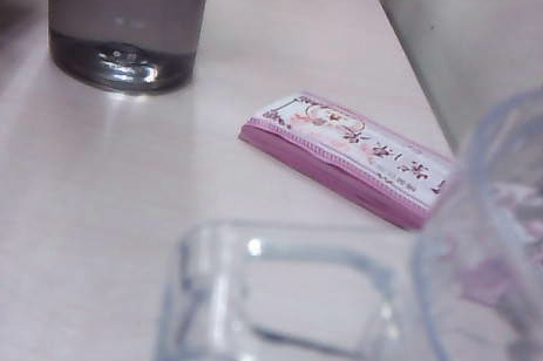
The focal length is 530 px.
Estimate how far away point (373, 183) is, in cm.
22.1
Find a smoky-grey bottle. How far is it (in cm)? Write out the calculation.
Pixel: (126, 4)
Edges: (49, 18), (201, 18)
Size in pixels = 201 - 49 = 152 px
Actual size ≈ 7.0 cm
Distance = focal length × actual size / size in pixels = 530 × 7.0 / 152 = 24.4 cm
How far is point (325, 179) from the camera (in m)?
0.228
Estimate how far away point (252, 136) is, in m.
0.240
